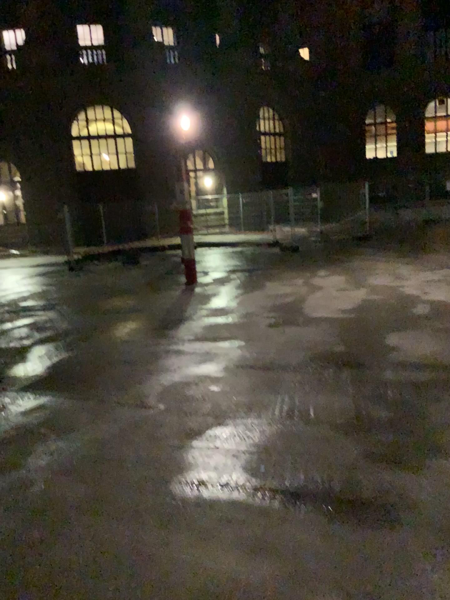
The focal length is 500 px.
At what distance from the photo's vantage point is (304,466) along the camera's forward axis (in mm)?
2688

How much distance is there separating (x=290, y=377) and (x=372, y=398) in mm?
779

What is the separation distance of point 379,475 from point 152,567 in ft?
4.03

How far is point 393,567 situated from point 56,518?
1.52m

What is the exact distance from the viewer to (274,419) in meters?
3.32

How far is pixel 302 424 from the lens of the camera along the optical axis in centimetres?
322

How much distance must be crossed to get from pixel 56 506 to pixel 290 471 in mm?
1201

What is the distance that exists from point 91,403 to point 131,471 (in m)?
1.19

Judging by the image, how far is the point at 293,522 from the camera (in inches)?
86.8

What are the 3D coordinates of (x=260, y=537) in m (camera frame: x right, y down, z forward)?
(0.15, 1.03, 2.12)

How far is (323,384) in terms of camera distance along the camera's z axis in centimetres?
393

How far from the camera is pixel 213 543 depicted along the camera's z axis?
210 centimetres

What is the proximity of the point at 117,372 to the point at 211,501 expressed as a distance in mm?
2358

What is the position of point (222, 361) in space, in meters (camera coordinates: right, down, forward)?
(-0.01, 0.64, 4.70)

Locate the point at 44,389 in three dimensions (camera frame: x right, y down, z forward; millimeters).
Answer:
(-1525, 813, 4246)

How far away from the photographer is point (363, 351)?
15.3 feet

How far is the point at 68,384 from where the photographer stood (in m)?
4.33

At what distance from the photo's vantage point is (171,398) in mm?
3820
